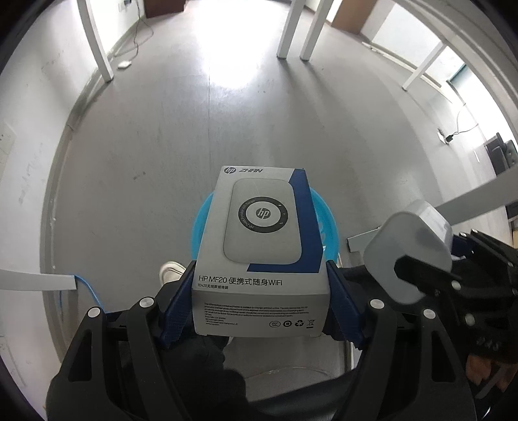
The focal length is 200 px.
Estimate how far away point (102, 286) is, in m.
0.42
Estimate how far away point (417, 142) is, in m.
0.84
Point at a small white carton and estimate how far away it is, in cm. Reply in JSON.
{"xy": [259, 282], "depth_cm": 9.9}
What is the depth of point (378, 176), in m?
0.69
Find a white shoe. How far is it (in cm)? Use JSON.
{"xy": [171, 271], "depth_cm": 44.0}
